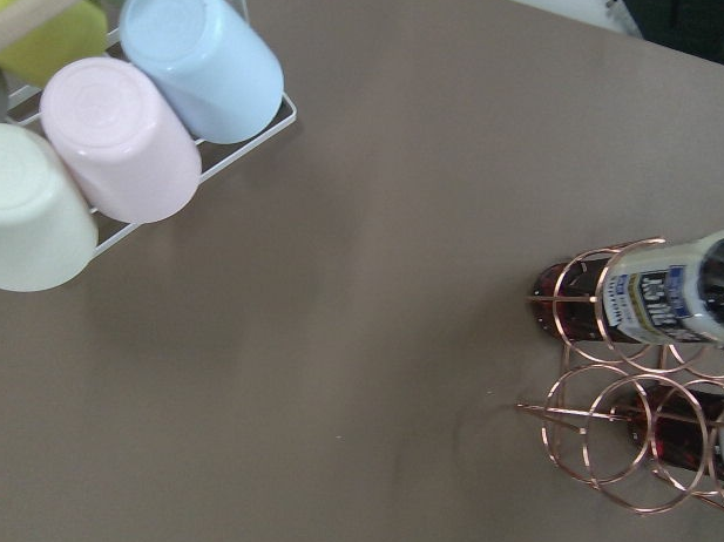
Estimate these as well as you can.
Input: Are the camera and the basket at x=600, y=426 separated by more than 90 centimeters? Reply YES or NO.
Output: NO
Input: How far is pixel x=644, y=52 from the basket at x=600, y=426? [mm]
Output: 340
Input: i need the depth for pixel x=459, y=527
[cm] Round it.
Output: 45
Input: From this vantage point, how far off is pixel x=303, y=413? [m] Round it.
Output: 0.44
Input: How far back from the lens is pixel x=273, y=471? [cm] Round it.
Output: 43
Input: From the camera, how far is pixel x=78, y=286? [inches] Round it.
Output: 16
